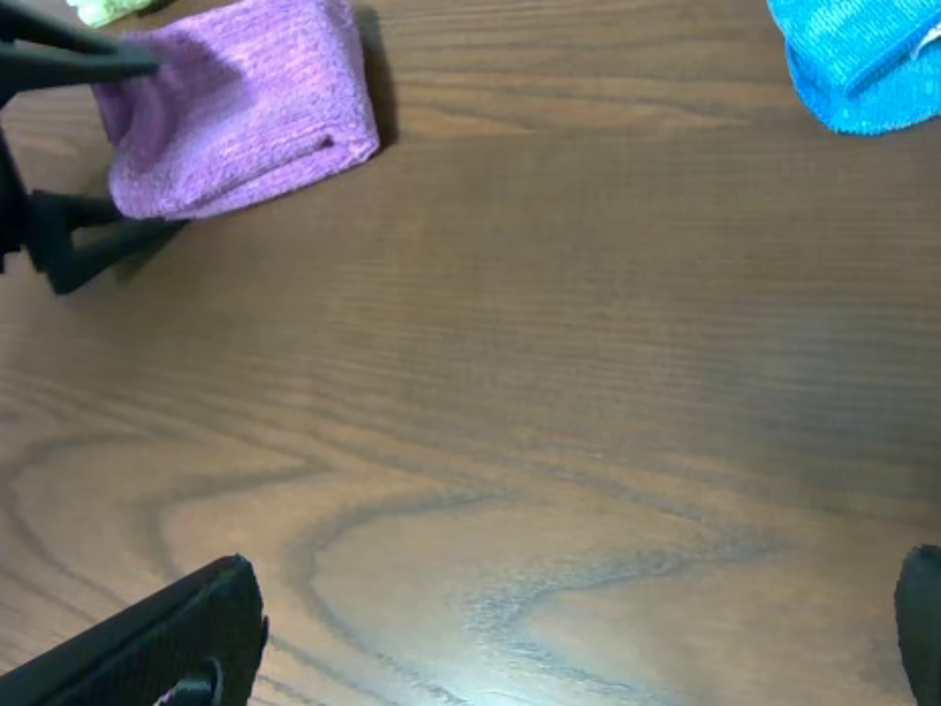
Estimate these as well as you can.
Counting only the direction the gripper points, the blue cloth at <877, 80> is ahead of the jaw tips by 21 centimeters.
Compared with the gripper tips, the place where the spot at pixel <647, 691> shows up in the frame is lower.
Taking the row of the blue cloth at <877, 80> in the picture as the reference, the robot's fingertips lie below it.
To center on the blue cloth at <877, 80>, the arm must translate right.
